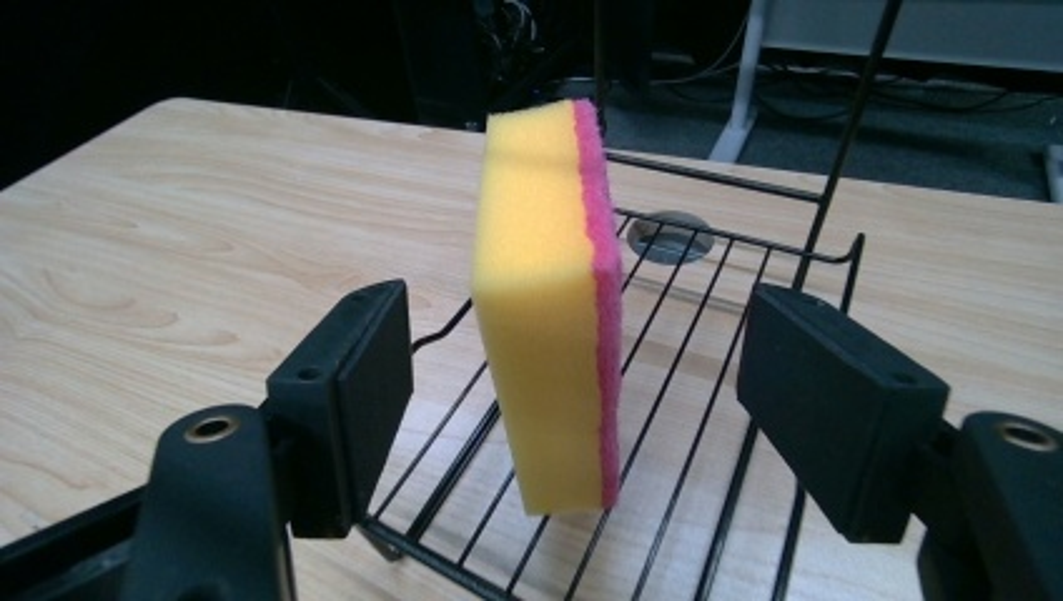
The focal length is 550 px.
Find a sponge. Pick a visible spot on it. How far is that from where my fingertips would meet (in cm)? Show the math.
Where the fingertips would meet: pixel (573, 331), depth ≈ 11.2 cm
Sponge: pixel (547, 246), depth ≈ 10.8 cm
Ahead = object depth - fingertip depth = 10.8 - 11.2 = -0.4 cm
Right of the fingertips ≈ -0.5 cm
Down from the fingertips ≈ -1.7 cm
Distance = √(ahead² + right² + down²) = √((-0.4)² + (-0.5)² + (-1.7)²) = 1.8 cm
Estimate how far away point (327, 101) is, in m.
1.46
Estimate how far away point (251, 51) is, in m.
1.28
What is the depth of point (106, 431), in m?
0.27
